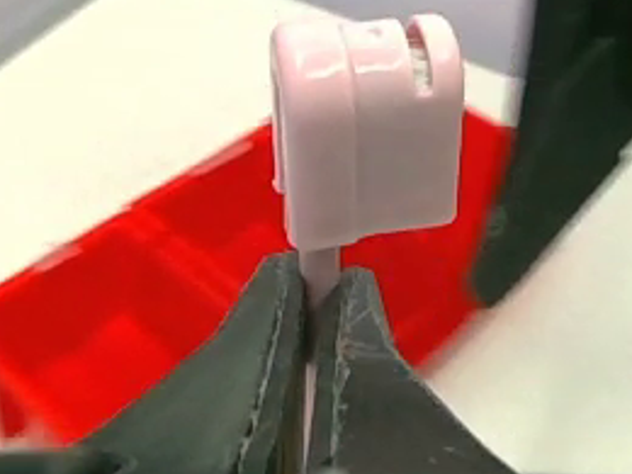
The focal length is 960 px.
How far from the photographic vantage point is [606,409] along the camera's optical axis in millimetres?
594

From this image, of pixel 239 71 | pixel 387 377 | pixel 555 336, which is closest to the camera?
pixel 387 377

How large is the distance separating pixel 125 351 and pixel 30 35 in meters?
0.36

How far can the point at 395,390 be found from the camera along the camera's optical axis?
95 millimetres

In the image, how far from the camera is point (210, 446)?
3.18 inches

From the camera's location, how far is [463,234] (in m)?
0.68

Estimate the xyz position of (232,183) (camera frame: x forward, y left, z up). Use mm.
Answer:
(619, 54, 35)

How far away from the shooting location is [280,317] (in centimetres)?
11.7

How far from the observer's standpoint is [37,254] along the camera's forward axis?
64.2cm

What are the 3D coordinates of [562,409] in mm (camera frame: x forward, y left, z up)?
(592, -152, -106)

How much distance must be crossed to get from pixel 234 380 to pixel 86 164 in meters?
0.63

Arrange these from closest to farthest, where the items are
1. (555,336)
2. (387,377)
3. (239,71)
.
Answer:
(387,377) < (555,336) < (239,71)

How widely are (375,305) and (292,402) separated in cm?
3.0

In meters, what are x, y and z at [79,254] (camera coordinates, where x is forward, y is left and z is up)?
(0.541, 0.132, -0.009)

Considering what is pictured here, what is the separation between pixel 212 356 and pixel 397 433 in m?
0.03

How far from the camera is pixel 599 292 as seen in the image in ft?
2.17

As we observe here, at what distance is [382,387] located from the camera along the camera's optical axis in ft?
0.31

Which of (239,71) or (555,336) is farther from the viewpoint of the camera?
(239,71)

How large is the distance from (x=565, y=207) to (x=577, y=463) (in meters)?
0.36

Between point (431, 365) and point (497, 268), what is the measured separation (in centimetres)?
37.2

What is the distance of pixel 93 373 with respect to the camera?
22.79 inches
